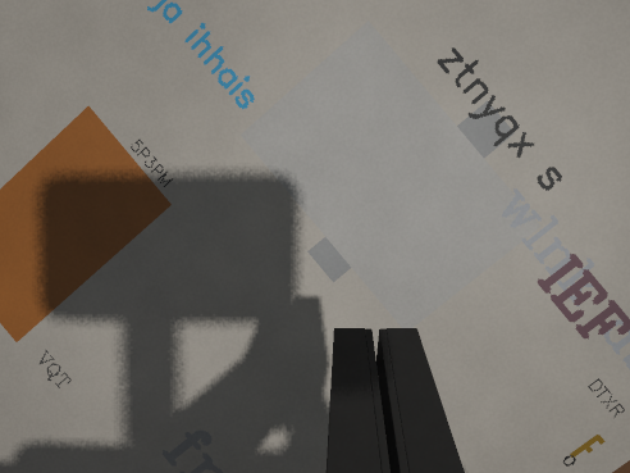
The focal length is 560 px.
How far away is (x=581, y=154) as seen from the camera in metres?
0.14

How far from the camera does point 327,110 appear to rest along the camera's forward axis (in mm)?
143

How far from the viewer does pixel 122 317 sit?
15.0 centimetres

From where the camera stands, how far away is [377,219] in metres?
0.14

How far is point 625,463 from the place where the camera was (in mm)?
142

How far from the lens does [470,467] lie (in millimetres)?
145

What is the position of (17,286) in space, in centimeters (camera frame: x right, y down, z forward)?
(-8.2, 1.4, 15.1)

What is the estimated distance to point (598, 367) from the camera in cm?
14.2

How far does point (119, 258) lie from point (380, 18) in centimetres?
9.2

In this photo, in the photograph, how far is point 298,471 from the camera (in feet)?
0.49

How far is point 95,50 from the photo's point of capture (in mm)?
147

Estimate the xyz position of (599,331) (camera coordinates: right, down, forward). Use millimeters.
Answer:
(71, 24, 141)

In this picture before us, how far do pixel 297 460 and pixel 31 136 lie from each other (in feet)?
0.37

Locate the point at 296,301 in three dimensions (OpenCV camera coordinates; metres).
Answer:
(-0.005, 0.017, 0.146)
